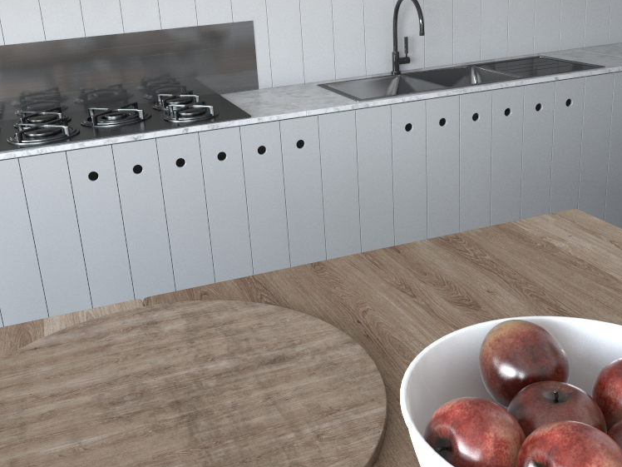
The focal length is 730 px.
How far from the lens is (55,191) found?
8.23 ft

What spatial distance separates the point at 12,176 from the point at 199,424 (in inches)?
70.8

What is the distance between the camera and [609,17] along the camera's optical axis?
375cm

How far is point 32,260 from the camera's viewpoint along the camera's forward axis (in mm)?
2558

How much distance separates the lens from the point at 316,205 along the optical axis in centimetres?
287

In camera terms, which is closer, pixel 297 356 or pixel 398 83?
pixel 297 356

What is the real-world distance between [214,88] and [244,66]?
16 centimetres

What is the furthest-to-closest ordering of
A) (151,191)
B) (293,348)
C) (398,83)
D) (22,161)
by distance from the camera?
1. (398,83)
2. (151,191)
3. (22,161)
4. (293,348)

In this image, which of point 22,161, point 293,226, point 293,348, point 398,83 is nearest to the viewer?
point 293,348

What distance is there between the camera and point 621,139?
10.8 ft

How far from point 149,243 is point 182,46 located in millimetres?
899

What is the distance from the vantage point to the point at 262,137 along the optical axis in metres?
2.70

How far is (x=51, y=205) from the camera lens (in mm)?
2519

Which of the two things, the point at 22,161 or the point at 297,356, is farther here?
the point at 22,161

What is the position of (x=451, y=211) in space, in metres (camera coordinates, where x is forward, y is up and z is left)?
(3.10, 0.09, -0.59)

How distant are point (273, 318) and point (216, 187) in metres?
1.59

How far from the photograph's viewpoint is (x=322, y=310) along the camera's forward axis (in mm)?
1230

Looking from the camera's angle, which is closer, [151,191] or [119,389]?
[119,389]

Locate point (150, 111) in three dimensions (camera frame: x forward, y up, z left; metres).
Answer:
(2.88, 0.48, 0.63)

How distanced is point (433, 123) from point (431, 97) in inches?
4.2

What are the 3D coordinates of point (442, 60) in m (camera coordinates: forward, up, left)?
(3.49, 0.83, -0.63)

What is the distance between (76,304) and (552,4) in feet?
8.67

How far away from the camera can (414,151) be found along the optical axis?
295cm
